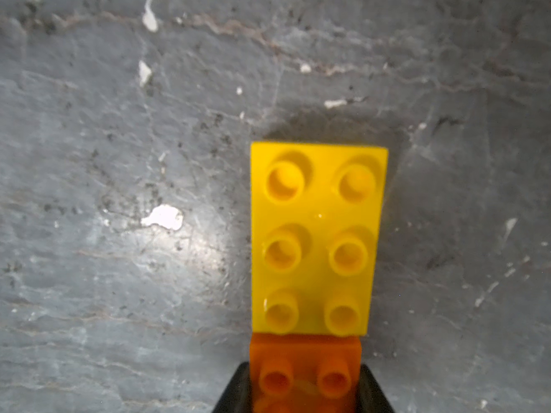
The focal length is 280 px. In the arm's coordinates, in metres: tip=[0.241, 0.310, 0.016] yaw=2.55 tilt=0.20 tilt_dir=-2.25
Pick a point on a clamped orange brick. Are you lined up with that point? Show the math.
Clamped orange brick: pixel (305, 403)
Spot straight below the gripper: (309, 377)
Offset right in the picture ~ -0.001 m
Offset up in the picture ~ 0.003 m
Picture right, in the arm's axes = (cos(yaw), sin(yaw)) = (cos(2.55), sin(2.55)) = (-0.830, 0.558)
Picture up, in the arm's axes = (-sin(yaw), cos(yaw)) = (-0.558, -0.830)
Move = offset right * picture right + offset up * picture up = -0.001 * (-0.830, 0.558) + 0.003 * (-0.558, -0.830) = (-0.001, -0.003) m
New position = tip + move = (0.241, 0.310) + (-0.001, -0.003) = (0.240, 0.307) m
Distance to move = sqrt((-0.001)**2 + (-0.003)**2) = 0.003 m
Lined up (within 0.02 m)? 0.003 < 0.02, so yes
